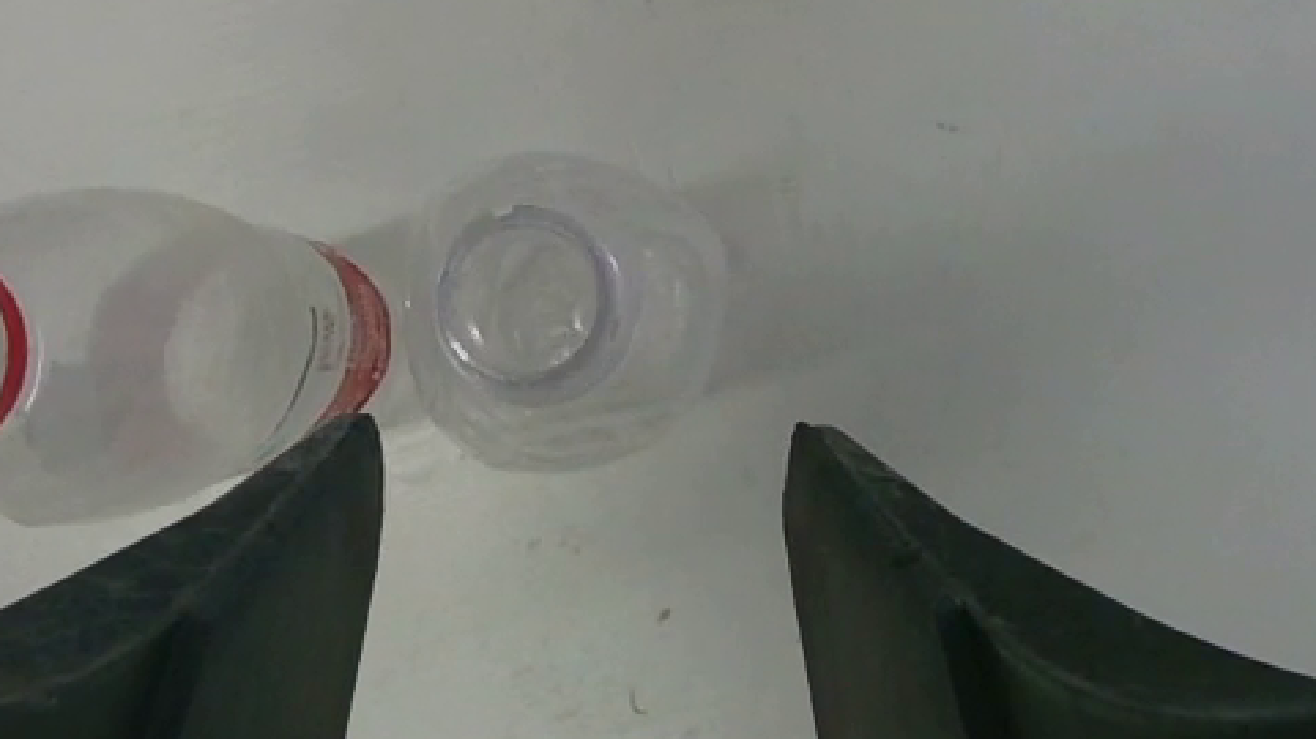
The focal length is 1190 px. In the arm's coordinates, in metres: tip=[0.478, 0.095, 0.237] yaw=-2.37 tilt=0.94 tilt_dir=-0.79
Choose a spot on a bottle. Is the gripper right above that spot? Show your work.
Bottle: at (83, 354)
Where the gripper would land: (601, 389)
Offset right in the picture ≈ -0.076 m
Offset up in the picture ≈ 0.010 m
Picture right, in the arm's axes = (cos(yaw), sin(yaw)) = (cos(-2.37), sin(-2.37)) = (-0.717, -0.697)
Picture up, in the arm's axes = (-sin(yaw), cos(yaw)) = (0.697, -0.717)
Move = offset right × picture right + offset up × picture up = -0.076 × (-0.717, -0.697) + 0.010 × (0.697, -0.717) = (0.061, 0.046) m
New position = tip + move = (0.478, 0.095) + (0.061, 0.046) = (0.539, 0.141) m
Distance to move = √(0.061² + 0.046²) = 0.076 m
Lined up (within 0.02 m)? 0.076 ≥ 0.02, so no
